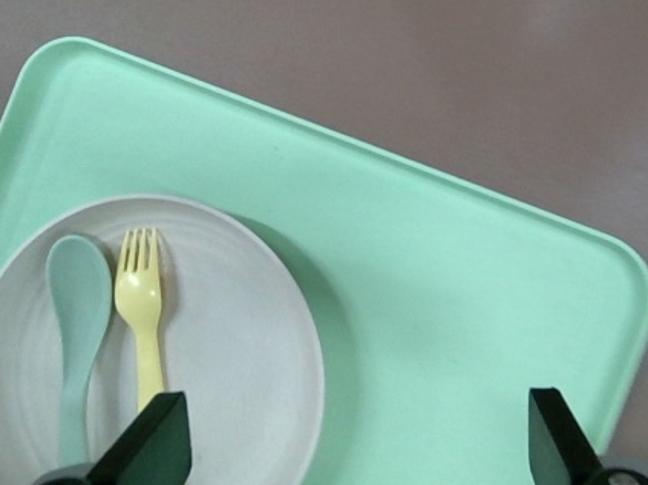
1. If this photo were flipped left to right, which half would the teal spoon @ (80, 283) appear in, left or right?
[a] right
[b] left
[a]
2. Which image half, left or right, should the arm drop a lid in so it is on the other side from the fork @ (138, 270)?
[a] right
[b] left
[a]
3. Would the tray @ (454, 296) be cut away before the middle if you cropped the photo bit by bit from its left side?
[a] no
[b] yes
[a]
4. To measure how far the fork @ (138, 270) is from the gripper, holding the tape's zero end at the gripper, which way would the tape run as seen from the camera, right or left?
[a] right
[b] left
[b]
